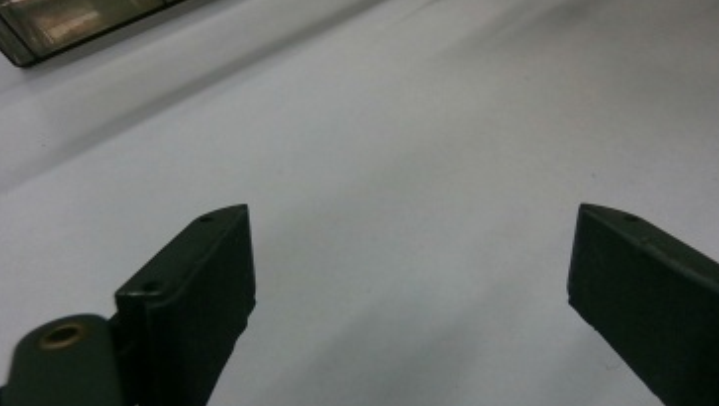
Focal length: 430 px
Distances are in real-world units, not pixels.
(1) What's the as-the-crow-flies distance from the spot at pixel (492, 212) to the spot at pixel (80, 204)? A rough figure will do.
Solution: roughly 0.17 metres
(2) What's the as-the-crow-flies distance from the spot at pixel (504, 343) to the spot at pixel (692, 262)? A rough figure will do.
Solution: roughly 0.07 metres
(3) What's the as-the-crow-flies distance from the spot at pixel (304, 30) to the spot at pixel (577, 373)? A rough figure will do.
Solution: roughly 0.21 metres
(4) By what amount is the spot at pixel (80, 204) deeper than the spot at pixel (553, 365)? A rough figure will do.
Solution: roughly 0.05 metres
